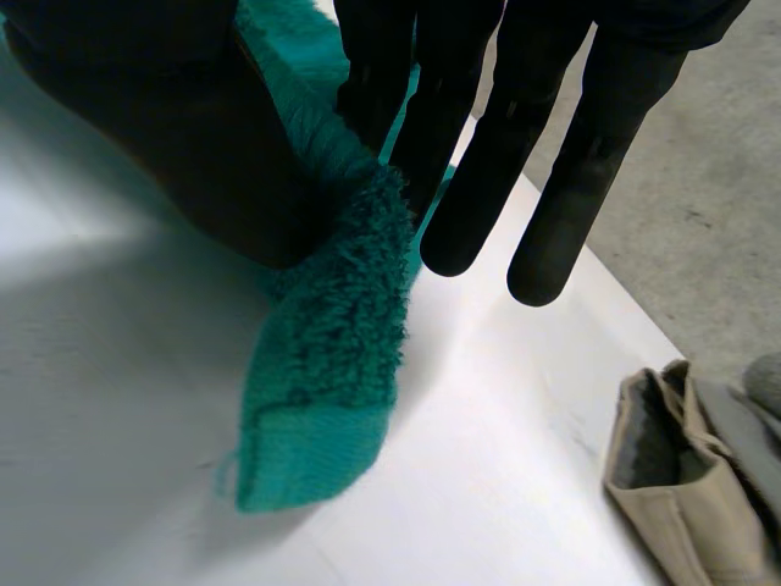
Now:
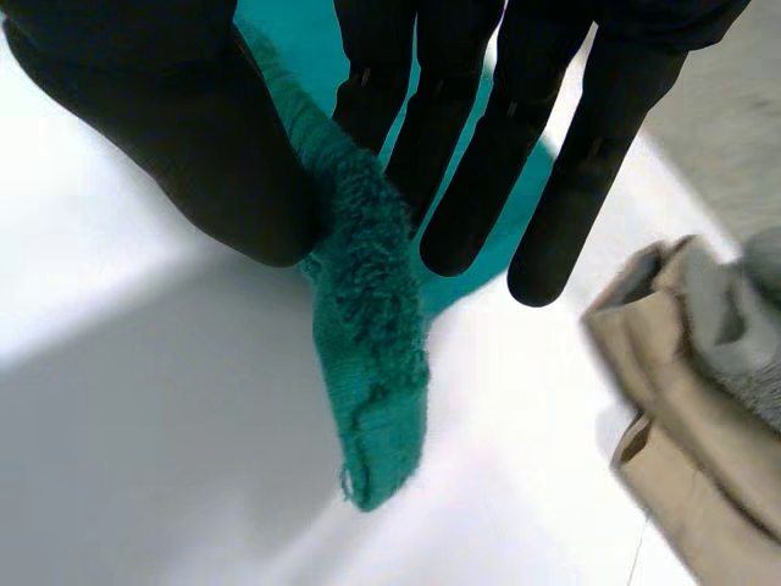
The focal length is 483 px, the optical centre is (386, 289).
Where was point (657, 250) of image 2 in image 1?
[650, 379]
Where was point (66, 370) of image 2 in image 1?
out of view
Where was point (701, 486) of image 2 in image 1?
out of view
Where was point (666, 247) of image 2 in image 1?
[658, 374]
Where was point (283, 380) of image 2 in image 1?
out of view
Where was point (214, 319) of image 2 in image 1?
out of view
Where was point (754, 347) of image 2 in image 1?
out of view
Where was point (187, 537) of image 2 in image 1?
out of view
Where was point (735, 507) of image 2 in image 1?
out of view
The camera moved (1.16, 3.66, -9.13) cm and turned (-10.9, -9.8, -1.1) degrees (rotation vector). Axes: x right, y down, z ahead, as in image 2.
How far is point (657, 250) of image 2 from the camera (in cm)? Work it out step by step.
Match in image 1: (650, 379)
Lens distortion: small
Without the rotation = (650, 379) rotated by (10.9, 9.8, 1.1) degrees = (762, 297)
Disparity in x = 762 - 657 = 105 px
Pixels from centre = 762 - 386 = 376 px
Depth = (focal length * move right - pixels from centre * move ahead) / disparity = (483 * 1.16 - 376 * (-9.13)) / 105 = (560.28 - (-3432.88)) / 105 = 3993.16 / 105 = 38.0 cm
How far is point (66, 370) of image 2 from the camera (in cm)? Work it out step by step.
Match in image 1: out of view, so can't triangulate
Estimated depth ~ 15.2 cm
